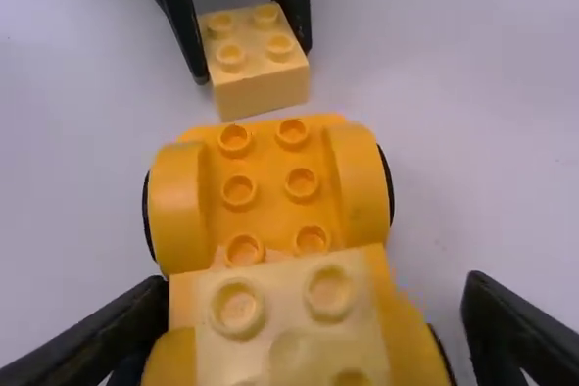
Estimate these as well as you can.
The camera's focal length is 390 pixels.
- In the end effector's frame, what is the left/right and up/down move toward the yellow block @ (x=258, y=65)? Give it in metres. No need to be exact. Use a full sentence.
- To point right at the yellow block @ (x=258, y=65), I need to shift 0.02 m left and 0.04 m up.
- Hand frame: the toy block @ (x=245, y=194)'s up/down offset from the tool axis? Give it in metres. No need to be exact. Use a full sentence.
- Relative to where the jaws point in the wrist view, the toy block @ (x=245, y=194) is 0.02 m up.
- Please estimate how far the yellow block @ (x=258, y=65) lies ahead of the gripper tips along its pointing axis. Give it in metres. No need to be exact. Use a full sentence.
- The approach-axis offset between the TCP and the yellow block @ (x=258, y=65) is 0.06 m.
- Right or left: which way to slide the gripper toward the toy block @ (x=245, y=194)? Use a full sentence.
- With respect to the fingers, the toy block @ (x=245, y=194) is located on the left.
